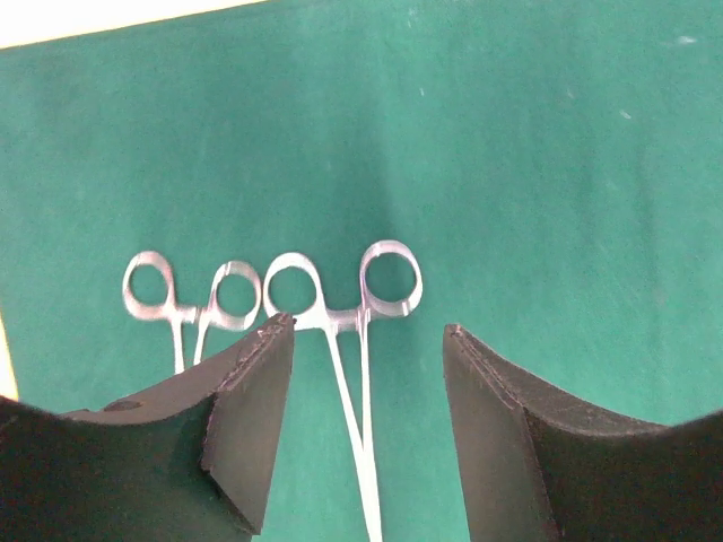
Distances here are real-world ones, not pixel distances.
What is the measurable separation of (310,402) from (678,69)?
0.22 m

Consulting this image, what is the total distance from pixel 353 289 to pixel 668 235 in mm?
142

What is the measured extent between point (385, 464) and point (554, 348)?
0.10 meters

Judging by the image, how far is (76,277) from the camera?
20.9 cm

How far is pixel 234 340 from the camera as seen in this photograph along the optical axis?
8.17 inches

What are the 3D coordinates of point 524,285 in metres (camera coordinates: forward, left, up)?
(0.198, -0.070, -0.005)

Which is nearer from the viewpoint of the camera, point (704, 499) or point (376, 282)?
point (704, 499)

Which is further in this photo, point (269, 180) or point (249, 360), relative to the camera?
point (269, 180)

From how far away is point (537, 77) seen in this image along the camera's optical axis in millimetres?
190

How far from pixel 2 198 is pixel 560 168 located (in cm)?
26.0

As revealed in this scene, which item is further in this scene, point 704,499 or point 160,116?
point 160,116

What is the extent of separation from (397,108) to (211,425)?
16.0 centimetres

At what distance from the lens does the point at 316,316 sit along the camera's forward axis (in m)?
0.20

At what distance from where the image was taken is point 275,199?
0.20m

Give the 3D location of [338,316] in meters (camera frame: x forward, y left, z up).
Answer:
(0.204, 0.014, -0.019)

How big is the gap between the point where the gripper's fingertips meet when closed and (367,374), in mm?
63

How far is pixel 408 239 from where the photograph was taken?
200 mm

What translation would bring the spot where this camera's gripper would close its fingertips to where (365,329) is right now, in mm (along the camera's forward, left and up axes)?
(55, 1, -6)

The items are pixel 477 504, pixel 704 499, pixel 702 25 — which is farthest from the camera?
pixel 702 25

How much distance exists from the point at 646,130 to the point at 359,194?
0.421 feet

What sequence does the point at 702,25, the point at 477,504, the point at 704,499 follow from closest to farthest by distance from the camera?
the point at 704,499
the point at 477,504
the point at 702,25

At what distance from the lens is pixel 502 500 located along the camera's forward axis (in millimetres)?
81

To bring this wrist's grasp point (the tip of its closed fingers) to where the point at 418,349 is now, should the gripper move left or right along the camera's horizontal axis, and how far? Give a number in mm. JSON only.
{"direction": "right", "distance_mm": 24}

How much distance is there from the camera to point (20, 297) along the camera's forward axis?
0.21 meters

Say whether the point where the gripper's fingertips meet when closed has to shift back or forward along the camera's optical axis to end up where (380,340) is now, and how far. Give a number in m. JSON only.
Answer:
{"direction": "forward", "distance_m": 0.055}

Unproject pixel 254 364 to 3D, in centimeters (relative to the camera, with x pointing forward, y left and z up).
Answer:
(10.1, 2.6, -2.0)

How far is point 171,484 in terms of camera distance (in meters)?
0.06
